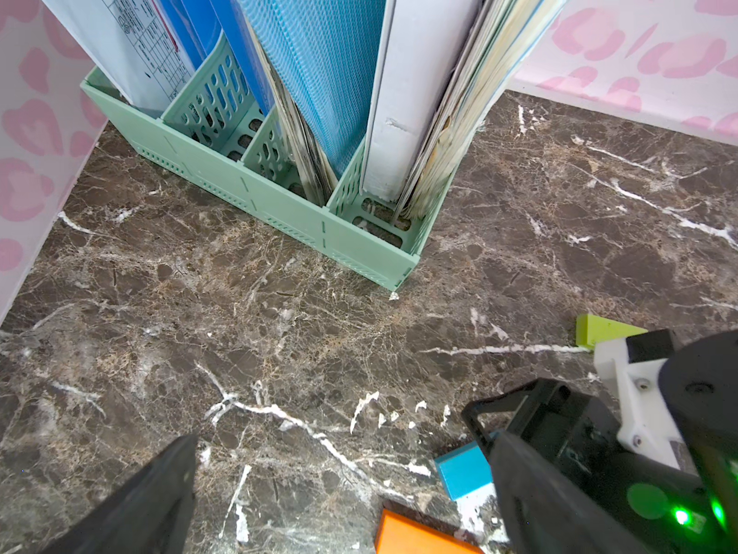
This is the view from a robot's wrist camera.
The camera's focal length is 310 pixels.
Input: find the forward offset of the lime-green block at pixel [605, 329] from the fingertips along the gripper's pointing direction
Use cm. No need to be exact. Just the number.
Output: 19
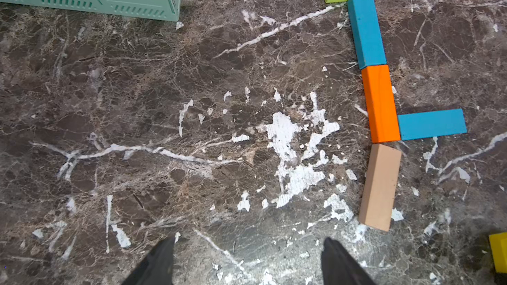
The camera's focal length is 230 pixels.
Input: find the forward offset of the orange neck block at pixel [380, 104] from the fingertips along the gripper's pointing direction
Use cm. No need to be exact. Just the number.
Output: 20
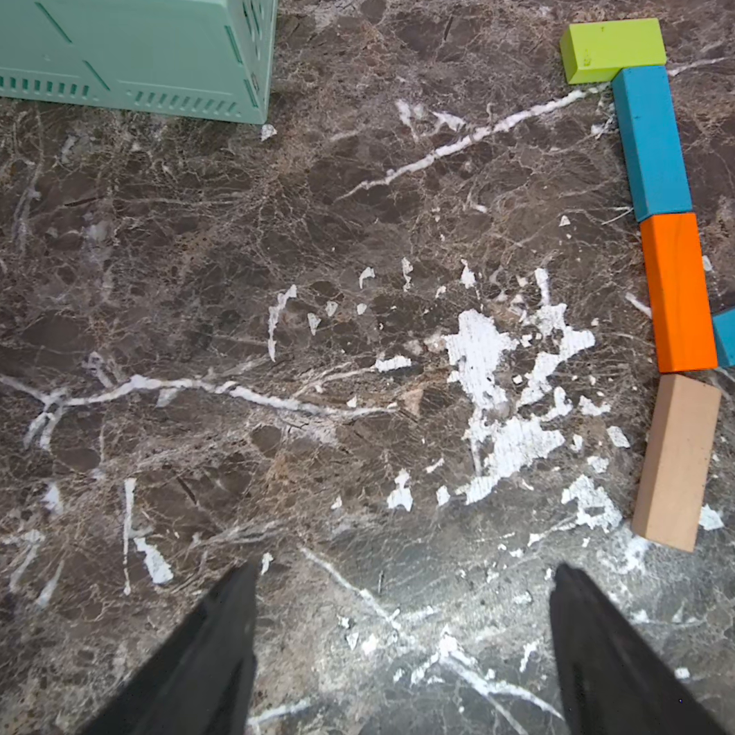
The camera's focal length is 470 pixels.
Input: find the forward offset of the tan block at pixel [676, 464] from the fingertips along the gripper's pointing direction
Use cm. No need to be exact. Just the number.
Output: 14
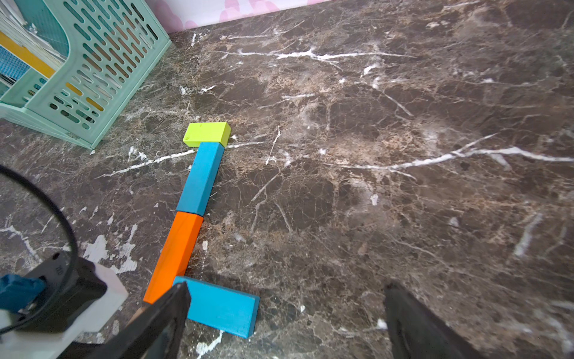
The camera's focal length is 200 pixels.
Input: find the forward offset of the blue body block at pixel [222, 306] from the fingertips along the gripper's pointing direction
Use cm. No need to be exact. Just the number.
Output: 5
